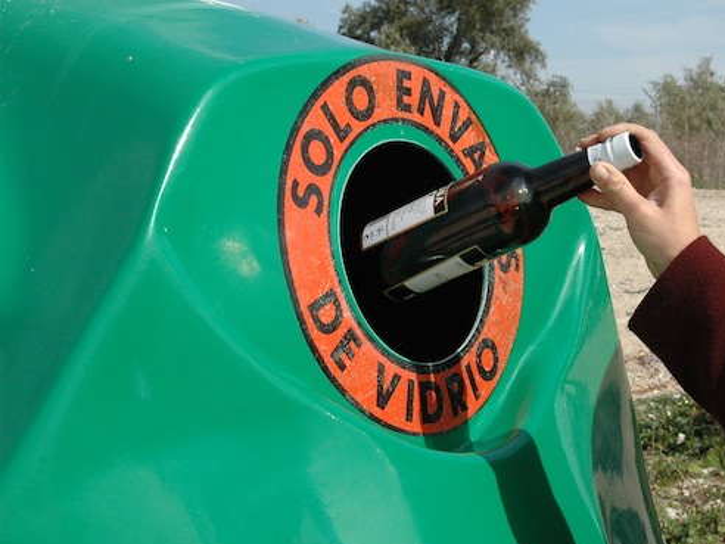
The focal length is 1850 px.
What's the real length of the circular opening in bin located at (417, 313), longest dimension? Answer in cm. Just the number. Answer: 19.7
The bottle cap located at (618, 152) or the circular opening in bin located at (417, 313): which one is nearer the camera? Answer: bottle cap
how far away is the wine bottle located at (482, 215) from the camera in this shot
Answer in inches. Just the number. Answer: 60.0
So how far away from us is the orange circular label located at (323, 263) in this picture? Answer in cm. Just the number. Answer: 148.4
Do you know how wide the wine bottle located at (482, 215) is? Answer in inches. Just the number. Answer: 2.7
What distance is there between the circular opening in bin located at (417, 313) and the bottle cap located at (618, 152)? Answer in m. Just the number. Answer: 0.308
